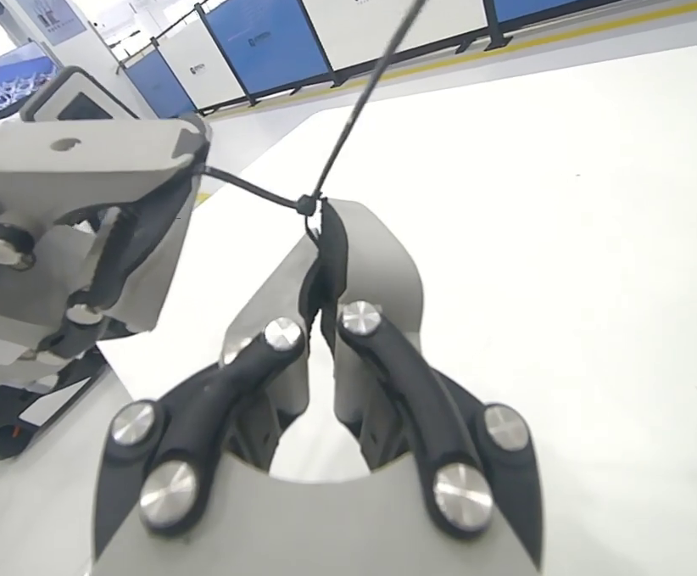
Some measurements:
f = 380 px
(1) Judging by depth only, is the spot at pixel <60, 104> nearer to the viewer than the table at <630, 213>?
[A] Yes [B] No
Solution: A
